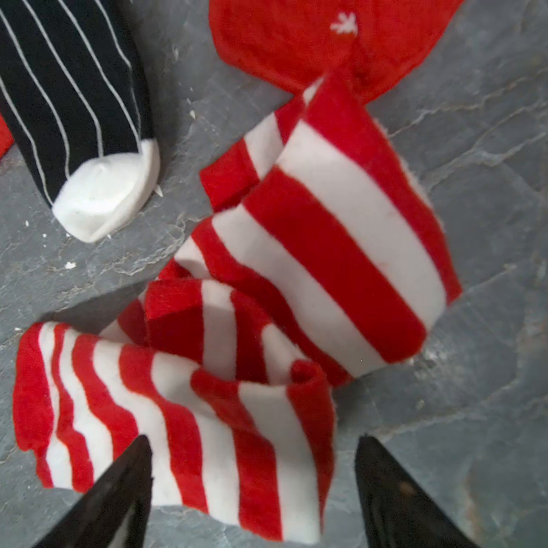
Operator question: how far should I jog the arm left/right and up/down to center on the red-and-white striped sock at (304, 290)? A rough figure will do.
Answer:
13 mm right, 42 mm up.
What lateral and vertical jog brings the TCP onto the line toward the red sock at (289, 40)? A rough figure will do.
Answer:
10 mm right, 109 mm up.
How far ahead of your fingertips is the red sock at (289, 40), counting only the way the gripper faces? A rough figure will do.
Answer:
~70 mm.
would 30 mm of forward travel leave the gripper short of the red-and-white striped sock at (304, 290)
Return a boolean.
Answer:
False
